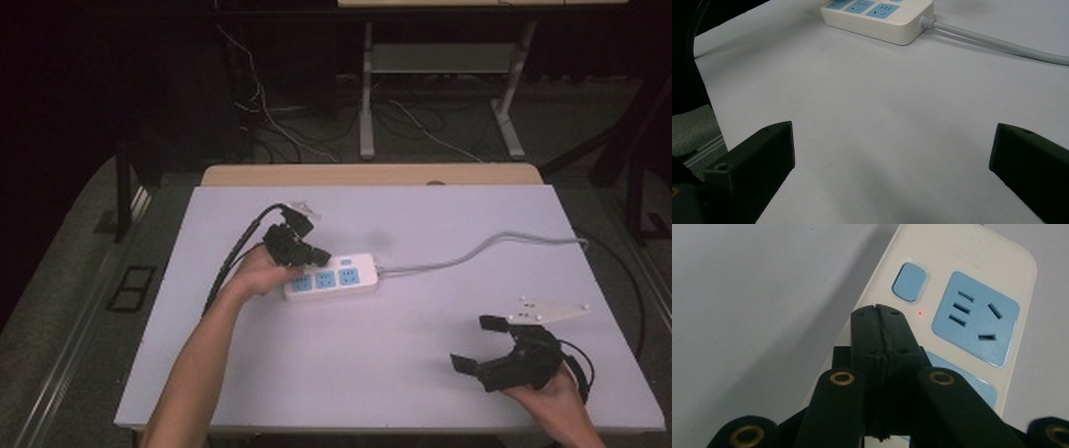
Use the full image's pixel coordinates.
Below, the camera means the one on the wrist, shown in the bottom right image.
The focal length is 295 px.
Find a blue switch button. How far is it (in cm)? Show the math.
Pixel: (909, 280)
Edge pixels: (897, 275), (922, 288)
Size in the image = √((922 - 897)² + (288 - 275)²) = 28 px
Real size ≈ 1.2 cm
Distance from the camera = focal length × real size / size in the image = 295 × 1.2 / 28 = 12.6 cm
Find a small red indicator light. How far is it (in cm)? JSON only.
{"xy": [919, 312], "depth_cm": 12.4}
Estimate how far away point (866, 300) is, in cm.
11.5
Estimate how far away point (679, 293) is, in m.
0.138
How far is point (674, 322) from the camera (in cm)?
13.3
